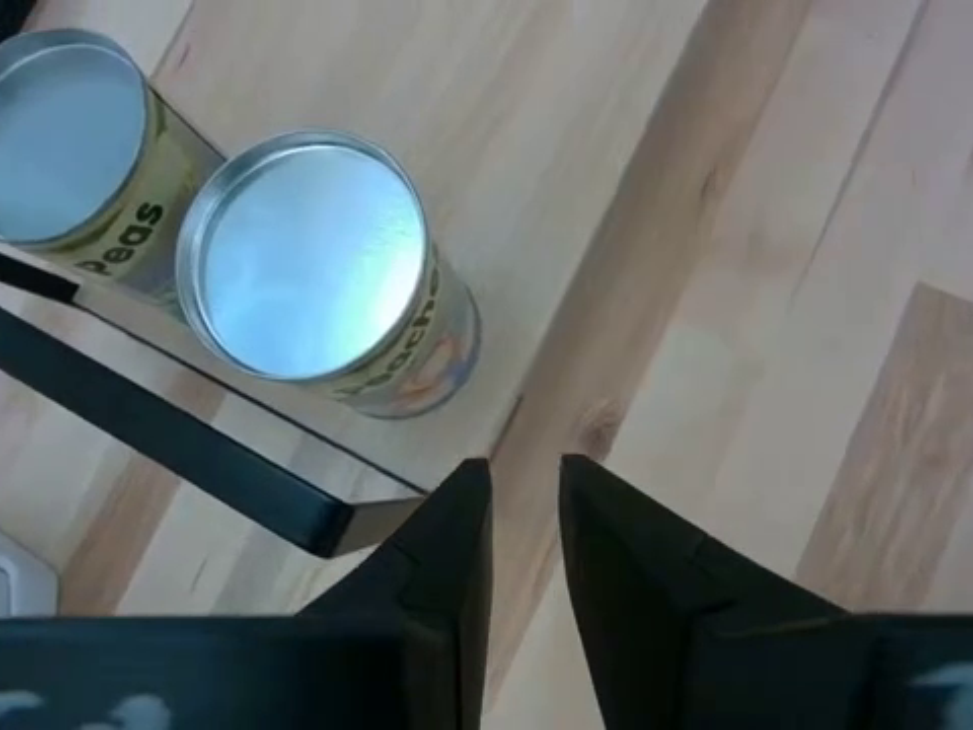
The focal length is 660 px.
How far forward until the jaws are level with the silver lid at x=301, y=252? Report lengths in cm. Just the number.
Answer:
7.5
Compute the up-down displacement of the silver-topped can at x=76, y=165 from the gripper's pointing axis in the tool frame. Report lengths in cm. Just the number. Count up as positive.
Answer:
4.7
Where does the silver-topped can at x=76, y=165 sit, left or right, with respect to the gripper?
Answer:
left
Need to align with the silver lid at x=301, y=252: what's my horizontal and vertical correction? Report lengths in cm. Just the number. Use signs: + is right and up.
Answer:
-5.2, 2.6
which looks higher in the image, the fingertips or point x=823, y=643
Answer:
the fingertips
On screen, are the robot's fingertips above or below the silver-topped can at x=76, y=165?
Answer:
below
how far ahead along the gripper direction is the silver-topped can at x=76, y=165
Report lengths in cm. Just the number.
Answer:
9.8
